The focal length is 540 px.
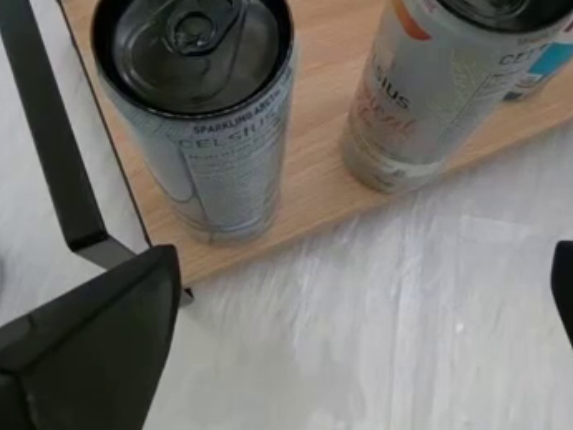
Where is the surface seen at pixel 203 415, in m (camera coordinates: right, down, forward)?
(-0.045, 0.111, 0.306)

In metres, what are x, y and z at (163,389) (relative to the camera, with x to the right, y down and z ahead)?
(-0.068, 0.097, 0.309)

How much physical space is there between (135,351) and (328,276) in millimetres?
249

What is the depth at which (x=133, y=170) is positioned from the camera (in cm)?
29.7

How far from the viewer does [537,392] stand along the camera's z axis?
315 millimetres

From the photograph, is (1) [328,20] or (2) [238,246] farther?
(1) [328,20]

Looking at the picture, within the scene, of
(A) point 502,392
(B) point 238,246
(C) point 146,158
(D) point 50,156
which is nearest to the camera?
(D) point 50,156

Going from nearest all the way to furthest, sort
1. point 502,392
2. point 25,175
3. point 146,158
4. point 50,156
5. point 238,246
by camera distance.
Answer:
1. point 50,156
2. point 146,158
3. point 238,246
4. point 502,392
5. point 25,175

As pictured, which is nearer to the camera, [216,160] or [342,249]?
[216,160]

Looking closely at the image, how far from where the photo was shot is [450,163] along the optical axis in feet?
1.000

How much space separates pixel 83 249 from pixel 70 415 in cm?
9.3

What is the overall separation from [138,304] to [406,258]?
0.267m

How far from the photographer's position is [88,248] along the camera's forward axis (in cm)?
15.5

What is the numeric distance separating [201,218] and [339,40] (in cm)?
15.0

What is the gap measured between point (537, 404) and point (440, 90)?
0.219 metres

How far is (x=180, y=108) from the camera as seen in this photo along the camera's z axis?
142 millimetres

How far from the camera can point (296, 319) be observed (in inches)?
12.69

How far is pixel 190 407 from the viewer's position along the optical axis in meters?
0.307

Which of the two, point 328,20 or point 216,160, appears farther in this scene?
point 328,20

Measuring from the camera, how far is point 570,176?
354mm

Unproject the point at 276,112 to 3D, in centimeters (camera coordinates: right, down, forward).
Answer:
(-0.3, -3.0, 15.7)

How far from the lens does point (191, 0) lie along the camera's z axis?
14.8 centimetres

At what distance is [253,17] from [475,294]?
0.245 meters
